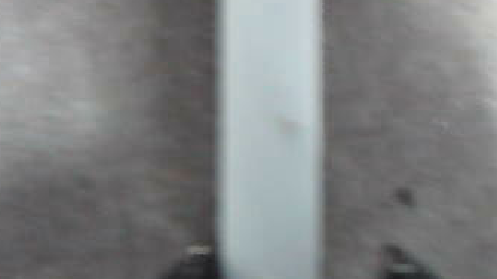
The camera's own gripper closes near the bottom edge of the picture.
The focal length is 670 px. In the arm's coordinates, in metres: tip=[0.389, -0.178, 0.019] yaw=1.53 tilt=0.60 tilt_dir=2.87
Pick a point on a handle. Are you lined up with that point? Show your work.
Handle: at (270, 120)
Where the gripper would land if lowered straight down: (297, 270)
Error right in the image ≈ -0.006 m
Error up in the image ≈ 0.028 m
Image right, in the arm's axes = (cos(yaw), sin(yaw)) = (cos(1.53), sin(1.53)) = (0.041, 0.999)
Image up, in the arm's axes = (-sin(yaw), cos(yaw)) = (-0.999, 0.041)
Move = error right × image right + error up × image up = -0.006 × (0.041, 0.999) + 0.028 × (-0.999, 0.041) = (-0.028, -0.005) m
New position = tip + move = (0.389, -0.178) + (-0.028, -0.005) = (0.361, -0.183) m
Distance to move = √((-0.028)² + (-0.005)²) = 0.028 m
Lined up (within 0.02 m)? 0.028 ≥ 0.02, so no
